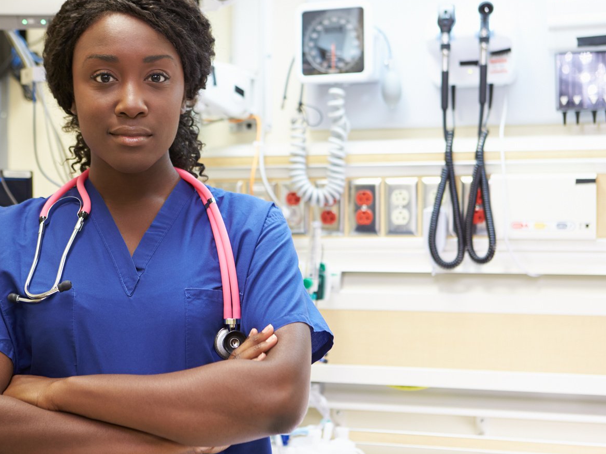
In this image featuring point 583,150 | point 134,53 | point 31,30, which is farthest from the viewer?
point 31,30

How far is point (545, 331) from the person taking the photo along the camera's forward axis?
185 centimetres

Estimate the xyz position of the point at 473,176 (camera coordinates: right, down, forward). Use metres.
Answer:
(0.46, -0.14, 1.84)

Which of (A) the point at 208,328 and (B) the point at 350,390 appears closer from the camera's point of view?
(A) the point at 208,328

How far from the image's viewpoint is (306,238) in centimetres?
198

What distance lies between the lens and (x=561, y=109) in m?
1.84

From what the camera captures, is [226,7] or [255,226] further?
[226,7]

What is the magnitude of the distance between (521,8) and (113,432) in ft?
5.33

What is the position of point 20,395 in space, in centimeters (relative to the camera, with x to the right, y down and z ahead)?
(-38, 23, 88)

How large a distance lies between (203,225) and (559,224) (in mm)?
1125

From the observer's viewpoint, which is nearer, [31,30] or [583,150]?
[583,150]

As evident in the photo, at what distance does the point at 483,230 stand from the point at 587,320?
355 mm

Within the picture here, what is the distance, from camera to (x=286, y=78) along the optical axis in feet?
6.88

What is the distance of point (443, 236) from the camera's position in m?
1.86

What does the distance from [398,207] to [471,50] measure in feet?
1.53

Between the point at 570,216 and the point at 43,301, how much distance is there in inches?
54.3

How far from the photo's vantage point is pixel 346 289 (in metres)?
1.96

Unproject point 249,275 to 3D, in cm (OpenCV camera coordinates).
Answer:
(-8, 7, 101)

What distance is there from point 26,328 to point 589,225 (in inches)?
56.2

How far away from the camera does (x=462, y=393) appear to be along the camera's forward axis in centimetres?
194

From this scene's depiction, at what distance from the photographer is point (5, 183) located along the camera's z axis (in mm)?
1580

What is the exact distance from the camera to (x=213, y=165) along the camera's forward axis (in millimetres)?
2035

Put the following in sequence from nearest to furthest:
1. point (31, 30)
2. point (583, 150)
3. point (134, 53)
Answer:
1. point (134, 53)
2. point (583, 150)
3. point (31, 30)
